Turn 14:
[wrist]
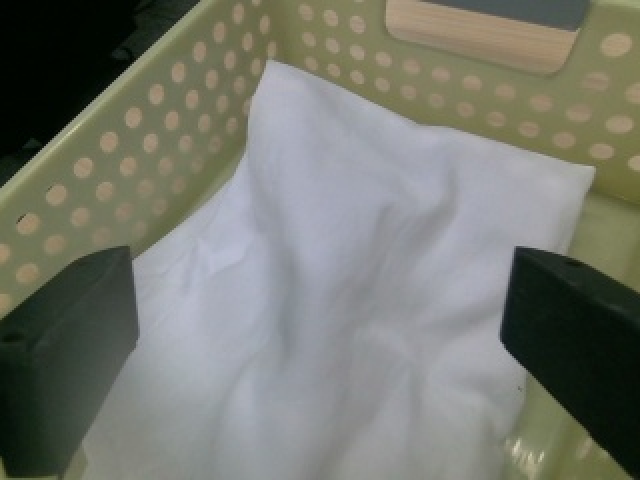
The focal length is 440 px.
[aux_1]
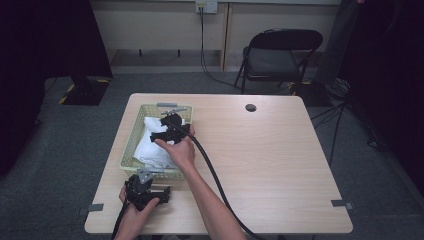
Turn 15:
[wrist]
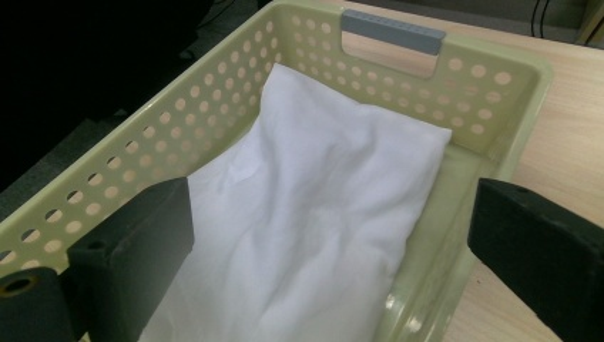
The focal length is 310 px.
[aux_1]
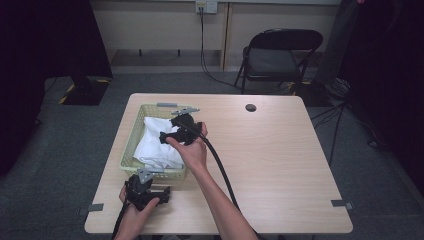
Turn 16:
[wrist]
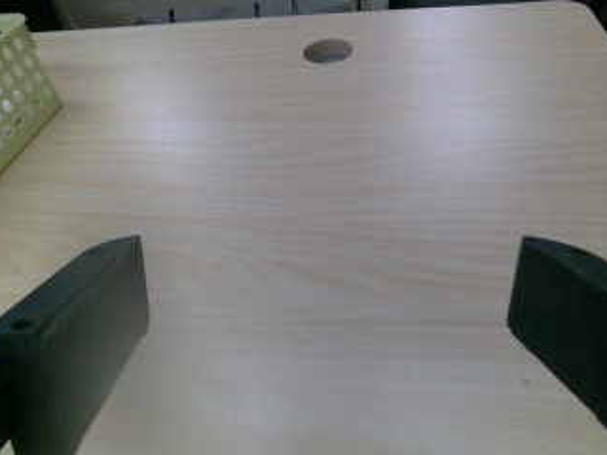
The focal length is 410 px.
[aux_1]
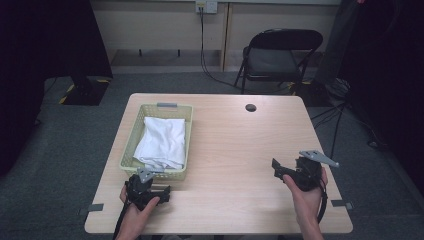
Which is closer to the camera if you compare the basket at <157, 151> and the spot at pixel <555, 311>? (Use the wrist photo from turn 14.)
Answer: the spot at pixel <555, 311>
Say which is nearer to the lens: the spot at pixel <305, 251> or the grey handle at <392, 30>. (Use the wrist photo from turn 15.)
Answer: the spot at pixel <305, 251>
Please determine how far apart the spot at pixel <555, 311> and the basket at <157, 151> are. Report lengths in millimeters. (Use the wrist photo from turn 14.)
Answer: 172 millimeters
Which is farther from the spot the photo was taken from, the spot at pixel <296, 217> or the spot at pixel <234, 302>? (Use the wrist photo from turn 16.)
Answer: the spot at pixel <296, 217>
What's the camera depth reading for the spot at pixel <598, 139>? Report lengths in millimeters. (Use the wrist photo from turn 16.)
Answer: 296 millimeters
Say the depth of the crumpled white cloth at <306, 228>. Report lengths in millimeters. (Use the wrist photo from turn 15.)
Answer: 180 millimeters
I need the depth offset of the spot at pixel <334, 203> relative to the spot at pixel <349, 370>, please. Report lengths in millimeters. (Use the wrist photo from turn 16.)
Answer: 72 millimeters
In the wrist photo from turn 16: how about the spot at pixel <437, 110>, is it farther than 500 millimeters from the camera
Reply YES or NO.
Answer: NO
